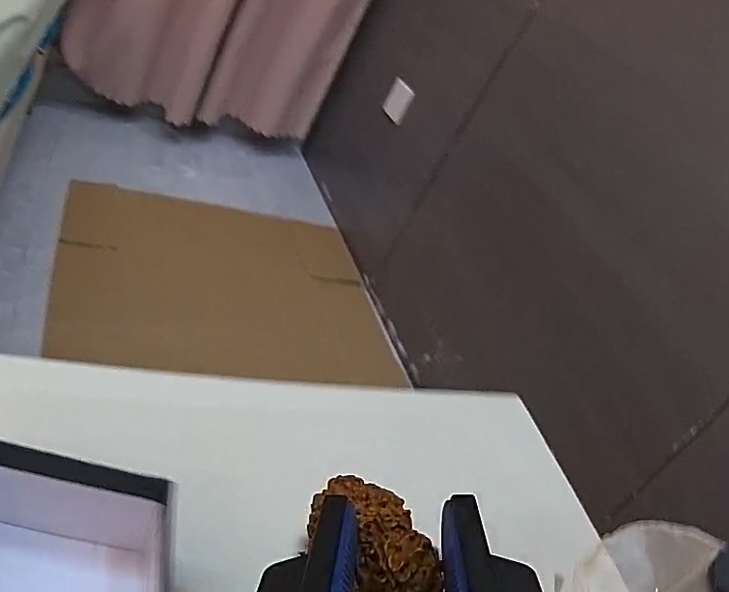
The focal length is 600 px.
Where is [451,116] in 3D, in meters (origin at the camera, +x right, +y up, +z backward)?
(0.172, 0.366, -1.158)

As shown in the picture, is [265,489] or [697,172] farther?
[697,172]

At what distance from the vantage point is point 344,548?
0.097 metres

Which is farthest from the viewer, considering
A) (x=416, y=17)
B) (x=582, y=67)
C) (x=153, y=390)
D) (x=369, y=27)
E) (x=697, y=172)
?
(x=369, y=27)

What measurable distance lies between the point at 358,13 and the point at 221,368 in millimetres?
1059

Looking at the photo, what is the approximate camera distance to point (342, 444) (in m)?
0.334

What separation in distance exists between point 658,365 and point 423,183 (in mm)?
656

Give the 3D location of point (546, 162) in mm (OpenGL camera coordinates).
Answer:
(291, 219, -913)

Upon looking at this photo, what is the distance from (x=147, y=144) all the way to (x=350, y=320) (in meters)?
0.742

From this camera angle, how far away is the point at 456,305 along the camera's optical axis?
106.0 cm

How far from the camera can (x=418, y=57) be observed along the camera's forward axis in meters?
1.294

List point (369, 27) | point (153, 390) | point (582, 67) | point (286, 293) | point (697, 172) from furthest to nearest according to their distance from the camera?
point (369, 27) > point (286, 293) > point (582, 67) > point (697, 172) > point (153, 390)

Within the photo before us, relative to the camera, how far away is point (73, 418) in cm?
26.7

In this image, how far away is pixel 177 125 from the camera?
149.7 centimetres

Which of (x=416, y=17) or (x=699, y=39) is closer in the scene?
(x=699, y=39)

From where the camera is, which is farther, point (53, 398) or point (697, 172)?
point (697, 172)

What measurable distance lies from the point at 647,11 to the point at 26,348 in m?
1.074

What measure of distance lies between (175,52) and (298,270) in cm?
68.8

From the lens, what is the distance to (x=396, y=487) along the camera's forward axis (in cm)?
32.5

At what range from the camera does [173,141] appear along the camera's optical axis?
1.521m

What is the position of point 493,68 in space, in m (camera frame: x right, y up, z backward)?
(0.240, 0.440, -1.060)

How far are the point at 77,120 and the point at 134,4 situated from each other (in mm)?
340

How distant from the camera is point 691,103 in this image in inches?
27.07
